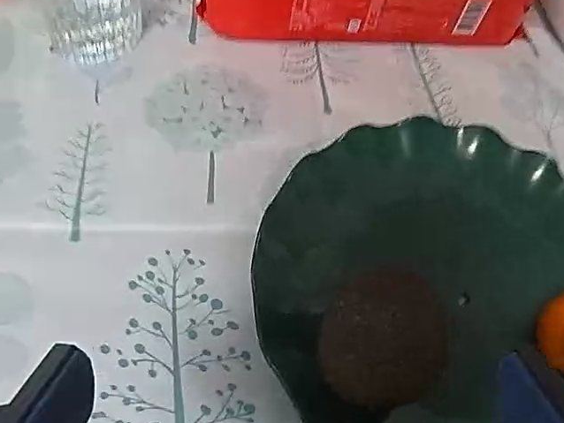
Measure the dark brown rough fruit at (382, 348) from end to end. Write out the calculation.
Physical span ~ 6.9 cm
Edges: (364, 410), (407, 269)
Span in pixels = sqrt((407 - 364)**2 + (410 - 269)**2) = 147 px
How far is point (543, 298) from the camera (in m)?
0.30
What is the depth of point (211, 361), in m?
0.27
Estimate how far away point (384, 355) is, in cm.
22.7
